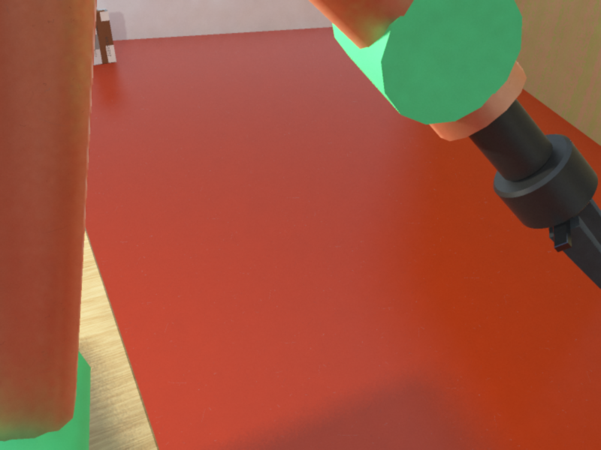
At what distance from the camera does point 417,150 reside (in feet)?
8.276

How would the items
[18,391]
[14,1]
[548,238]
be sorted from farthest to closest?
[548,238] > [18,391] > [14,1]

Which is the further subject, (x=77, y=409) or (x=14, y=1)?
(x=77, y=409)

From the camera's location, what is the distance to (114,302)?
173.7 centimetres

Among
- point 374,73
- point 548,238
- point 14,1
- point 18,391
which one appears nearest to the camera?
point 14,1

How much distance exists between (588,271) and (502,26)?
207 millimetres

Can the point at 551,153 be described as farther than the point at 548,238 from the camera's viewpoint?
No

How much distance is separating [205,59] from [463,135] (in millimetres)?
3095

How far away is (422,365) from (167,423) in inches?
26.65

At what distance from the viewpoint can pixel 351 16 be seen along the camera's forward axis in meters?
0.322

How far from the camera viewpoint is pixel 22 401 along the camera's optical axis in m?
0.329

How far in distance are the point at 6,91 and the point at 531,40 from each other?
3147 mm

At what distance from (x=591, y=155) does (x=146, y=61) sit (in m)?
2.310

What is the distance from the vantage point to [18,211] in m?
0.259

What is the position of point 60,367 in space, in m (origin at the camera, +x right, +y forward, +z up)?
(-0.137, 0.334, -0.082)

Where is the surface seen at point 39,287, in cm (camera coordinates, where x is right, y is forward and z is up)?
(-12.9, 28.9, -3.1)

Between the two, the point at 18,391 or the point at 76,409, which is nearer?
the point at 18,391

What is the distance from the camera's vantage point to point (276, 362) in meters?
1.573

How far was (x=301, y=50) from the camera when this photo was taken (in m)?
3.441

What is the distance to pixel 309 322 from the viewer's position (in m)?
1.695

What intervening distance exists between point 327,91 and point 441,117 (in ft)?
8.808

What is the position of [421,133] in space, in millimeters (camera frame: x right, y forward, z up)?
(546, 2651, 416)

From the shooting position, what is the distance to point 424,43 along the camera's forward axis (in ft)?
1.104
